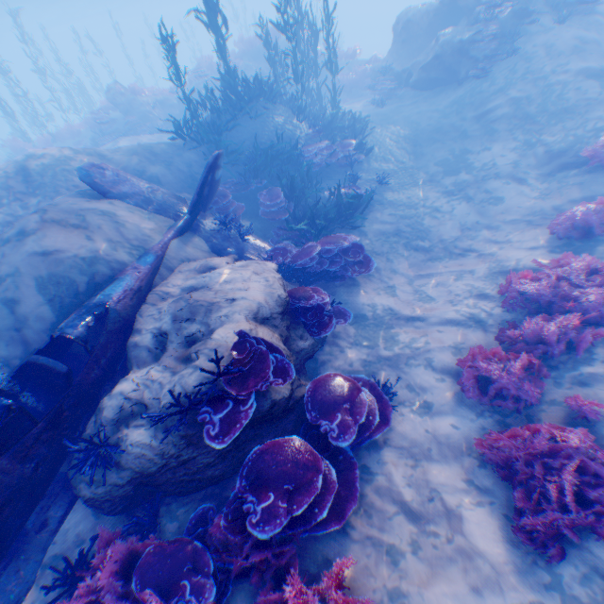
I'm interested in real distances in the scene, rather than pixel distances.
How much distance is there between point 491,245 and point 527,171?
339 centimetres

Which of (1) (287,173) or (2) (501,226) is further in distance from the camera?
(1) (287,173)

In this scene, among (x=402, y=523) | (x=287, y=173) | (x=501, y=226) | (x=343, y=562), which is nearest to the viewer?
(x=343, y=562)

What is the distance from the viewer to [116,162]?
953 centimetres

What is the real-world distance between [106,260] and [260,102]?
9741mm

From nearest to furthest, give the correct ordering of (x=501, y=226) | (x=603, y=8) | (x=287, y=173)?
(x=501, y=226)
(x=287, y=173)
(x=603, y=8)

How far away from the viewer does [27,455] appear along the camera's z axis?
12.7ft

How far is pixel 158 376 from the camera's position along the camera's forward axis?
452cm

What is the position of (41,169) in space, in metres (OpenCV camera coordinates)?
(-7.40, -3.76, 8.56)

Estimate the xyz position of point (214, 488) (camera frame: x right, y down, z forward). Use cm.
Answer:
(-135, 288, 466)

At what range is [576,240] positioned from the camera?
24.4 ft

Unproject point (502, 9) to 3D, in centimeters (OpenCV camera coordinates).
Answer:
(755, -1099, 1137)

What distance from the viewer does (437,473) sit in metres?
4.67

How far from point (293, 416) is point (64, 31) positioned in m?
91.6

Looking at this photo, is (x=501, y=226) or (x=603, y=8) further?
(x=603, y=8)

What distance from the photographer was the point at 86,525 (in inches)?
173

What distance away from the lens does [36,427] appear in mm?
3988

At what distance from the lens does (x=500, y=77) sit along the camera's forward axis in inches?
455

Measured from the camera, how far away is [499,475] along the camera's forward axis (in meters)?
4.39

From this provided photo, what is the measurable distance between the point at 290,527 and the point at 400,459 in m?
2.16

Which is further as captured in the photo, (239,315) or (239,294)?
(239,294)

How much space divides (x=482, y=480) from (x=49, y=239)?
830cm

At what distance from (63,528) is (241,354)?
3.62 m
